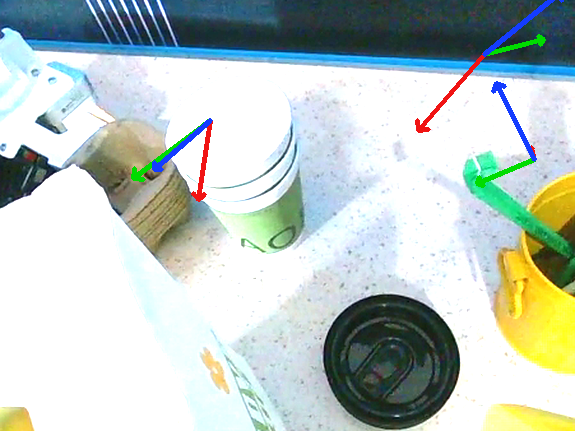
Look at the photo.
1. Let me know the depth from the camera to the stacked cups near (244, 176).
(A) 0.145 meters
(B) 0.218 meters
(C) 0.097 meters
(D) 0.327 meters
D
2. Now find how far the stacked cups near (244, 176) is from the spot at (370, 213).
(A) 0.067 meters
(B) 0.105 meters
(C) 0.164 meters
C
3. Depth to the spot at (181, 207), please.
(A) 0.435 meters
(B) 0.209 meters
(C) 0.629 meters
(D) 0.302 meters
A
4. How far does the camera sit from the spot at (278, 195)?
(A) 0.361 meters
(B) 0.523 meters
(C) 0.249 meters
A
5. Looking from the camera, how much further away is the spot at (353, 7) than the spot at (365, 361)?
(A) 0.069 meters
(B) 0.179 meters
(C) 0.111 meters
B
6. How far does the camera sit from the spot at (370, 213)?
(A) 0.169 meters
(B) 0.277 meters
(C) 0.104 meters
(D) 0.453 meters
D
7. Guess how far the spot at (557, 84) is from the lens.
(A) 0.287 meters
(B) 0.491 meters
B
